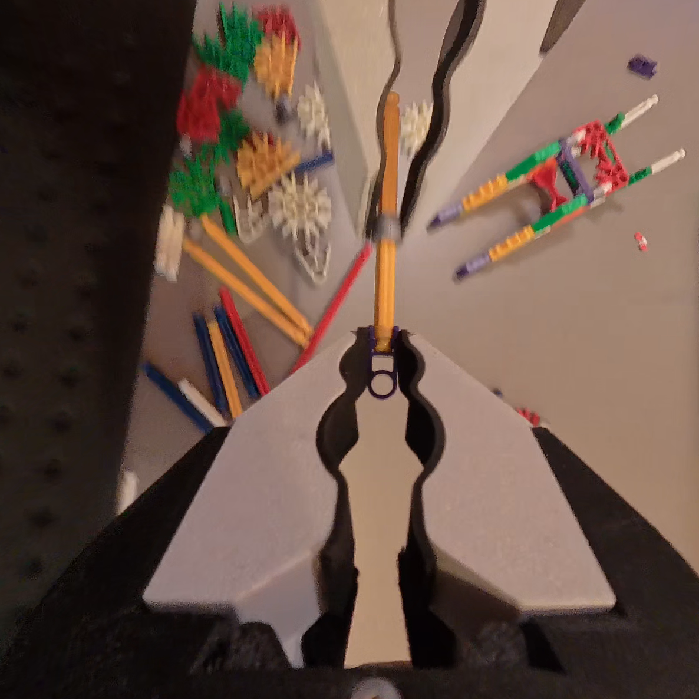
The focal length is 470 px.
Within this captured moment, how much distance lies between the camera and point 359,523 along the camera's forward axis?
0.903ft

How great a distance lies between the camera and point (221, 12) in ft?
0.986

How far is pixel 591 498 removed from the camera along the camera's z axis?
7.5cm

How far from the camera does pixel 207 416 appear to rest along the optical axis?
0.854ft

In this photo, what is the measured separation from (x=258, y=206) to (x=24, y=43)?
0.129 m

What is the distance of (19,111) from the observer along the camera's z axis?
0.250 metres

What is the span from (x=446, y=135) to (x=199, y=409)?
0.188m

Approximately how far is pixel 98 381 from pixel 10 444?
0.045 metres

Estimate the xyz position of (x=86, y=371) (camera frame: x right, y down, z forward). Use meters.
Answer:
(-0.125, 0.012, 0.239)

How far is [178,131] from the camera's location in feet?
0.929

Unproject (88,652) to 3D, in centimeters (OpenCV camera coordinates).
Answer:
(-3.1, 3.7, 5.7)

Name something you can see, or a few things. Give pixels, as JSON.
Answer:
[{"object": "purple connector", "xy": [381, 369]}]

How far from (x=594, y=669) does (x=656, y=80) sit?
0.482 metres

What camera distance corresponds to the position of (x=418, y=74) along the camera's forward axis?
1.097ft

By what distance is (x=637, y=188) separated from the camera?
0.368 m
